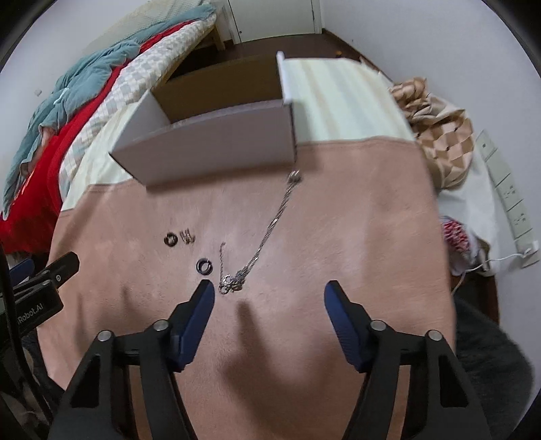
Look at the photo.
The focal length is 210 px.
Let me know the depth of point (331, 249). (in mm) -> 156 mm.
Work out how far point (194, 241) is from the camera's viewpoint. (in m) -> 0.18 m.
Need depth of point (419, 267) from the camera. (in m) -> 0.14 m.
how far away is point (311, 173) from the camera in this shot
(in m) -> 0.18 m.
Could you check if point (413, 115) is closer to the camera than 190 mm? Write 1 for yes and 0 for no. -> 0
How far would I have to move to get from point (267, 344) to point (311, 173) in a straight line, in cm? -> 15 cm.
